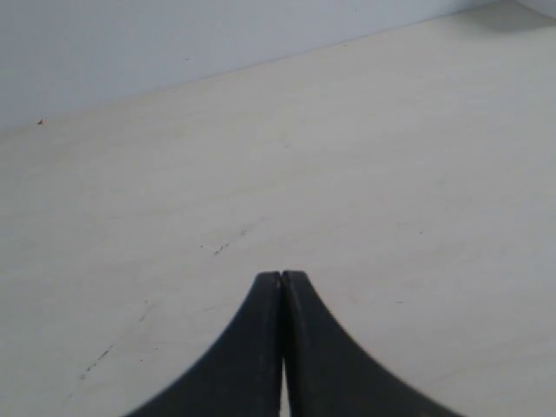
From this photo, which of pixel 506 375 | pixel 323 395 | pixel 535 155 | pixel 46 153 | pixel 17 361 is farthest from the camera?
pixel 46 153

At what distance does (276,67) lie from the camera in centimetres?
60.1

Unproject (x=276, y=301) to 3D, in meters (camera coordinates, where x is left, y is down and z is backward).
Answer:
(0.000, 0.025, -0.097)

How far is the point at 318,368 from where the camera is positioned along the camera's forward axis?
0.234ft

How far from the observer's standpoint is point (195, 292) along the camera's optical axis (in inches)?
12.68

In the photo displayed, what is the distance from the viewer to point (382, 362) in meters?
0.254

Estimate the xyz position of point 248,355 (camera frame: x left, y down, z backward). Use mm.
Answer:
(5, 29, -76)

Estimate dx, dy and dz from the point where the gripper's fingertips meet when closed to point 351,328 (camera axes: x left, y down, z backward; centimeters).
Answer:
(-4.6, 5.7, -15.5)

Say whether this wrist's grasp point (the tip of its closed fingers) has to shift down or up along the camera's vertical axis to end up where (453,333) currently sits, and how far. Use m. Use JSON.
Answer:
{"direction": "down", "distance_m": 0.055}

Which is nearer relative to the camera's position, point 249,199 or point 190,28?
point 249,199

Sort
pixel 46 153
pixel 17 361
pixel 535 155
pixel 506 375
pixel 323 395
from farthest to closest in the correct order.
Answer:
pixel 46 153
pixel 535 155
pixel 17 361
pixel 506 375
pixel 323 395

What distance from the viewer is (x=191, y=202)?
405 mm

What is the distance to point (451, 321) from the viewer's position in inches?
10.50

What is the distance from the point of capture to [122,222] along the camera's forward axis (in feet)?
1.315

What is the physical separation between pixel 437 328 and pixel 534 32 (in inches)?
17.90

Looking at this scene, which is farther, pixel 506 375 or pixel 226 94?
pixel 226 94

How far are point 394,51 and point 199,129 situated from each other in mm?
278

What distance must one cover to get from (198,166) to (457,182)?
9.86 inches

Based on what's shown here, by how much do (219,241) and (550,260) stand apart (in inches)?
9.50

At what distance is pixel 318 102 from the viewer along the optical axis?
50.5 cm

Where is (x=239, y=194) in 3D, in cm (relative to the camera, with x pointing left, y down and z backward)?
(3.5, 0.5, -40.1)

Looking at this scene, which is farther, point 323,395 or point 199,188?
point 199,188

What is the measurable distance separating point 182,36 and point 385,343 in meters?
0.465

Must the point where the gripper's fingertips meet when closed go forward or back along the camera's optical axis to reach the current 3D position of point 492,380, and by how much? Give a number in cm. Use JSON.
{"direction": "forward", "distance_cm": 11.7}

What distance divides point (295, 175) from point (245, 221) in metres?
0.072

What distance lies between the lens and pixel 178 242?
366mm

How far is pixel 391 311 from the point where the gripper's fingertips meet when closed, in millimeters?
181
